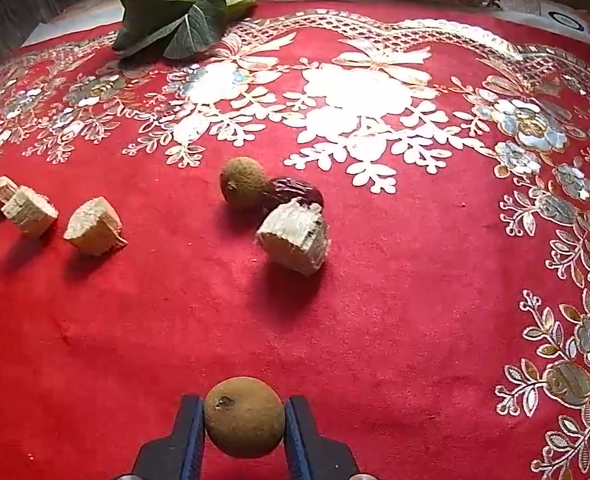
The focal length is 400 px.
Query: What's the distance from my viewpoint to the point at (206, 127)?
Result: 24.3 cm
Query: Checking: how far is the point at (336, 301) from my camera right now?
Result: 16.5 cm
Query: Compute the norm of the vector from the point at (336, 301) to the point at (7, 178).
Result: 23.7 cm
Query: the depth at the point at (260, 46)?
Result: 29.9 cm
